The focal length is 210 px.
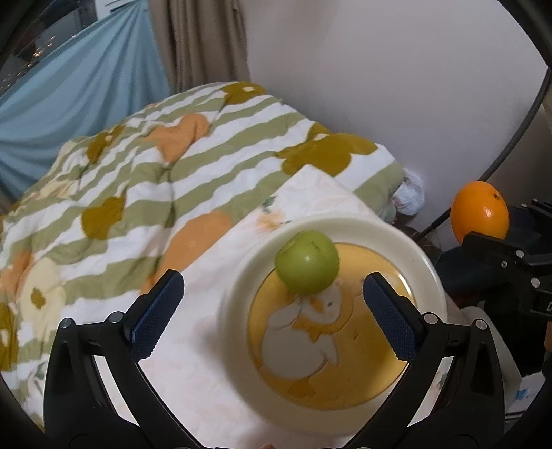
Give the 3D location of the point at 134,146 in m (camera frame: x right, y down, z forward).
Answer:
(-0.479, -0.222, 0.592)

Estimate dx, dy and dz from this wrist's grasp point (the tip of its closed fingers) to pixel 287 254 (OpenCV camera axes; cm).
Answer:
(1.0, -0.4, 2.4)

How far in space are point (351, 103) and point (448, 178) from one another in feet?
1.370

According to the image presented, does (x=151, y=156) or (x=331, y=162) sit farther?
(x=151, y=156)

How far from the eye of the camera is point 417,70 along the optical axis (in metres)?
0.384

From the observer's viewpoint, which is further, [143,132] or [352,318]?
[143,132]

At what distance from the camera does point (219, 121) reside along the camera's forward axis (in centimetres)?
65.9

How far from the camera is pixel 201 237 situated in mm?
374

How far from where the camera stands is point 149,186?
0.454 meters

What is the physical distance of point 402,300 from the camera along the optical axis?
0.076 m

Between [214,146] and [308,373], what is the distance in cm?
61.3

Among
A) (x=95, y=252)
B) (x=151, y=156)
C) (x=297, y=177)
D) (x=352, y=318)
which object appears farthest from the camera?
(x=151, y=156)

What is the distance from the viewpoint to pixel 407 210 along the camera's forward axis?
594 mm

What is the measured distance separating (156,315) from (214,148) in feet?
1.935

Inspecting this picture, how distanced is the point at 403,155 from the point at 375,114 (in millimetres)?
164

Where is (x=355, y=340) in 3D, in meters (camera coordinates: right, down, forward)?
(0.071, 0.113, 0.152)

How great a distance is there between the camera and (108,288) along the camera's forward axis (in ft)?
0.995

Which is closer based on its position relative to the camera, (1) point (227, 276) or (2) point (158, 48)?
(1) point (227, 276)

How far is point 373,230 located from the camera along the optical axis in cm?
18.8

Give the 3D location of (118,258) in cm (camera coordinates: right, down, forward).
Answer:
(-30.9, 9.4, 33.3)

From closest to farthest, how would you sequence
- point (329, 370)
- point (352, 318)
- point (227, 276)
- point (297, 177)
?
point (329, 370) < point (352, 318) < point (227, 276) < point (297, 177)

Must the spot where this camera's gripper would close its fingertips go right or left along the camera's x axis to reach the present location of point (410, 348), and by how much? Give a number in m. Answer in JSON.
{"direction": "right", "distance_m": 0.051}

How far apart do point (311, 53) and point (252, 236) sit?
0.763 meters

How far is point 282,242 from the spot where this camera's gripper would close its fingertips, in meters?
0.056

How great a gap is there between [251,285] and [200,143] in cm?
56.5

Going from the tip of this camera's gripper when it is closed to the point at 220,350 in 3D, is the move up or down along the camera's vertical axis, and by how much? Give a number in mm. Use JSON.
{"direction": "down", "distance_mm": 67}

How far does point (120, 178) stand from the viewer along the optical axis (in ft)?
1.719
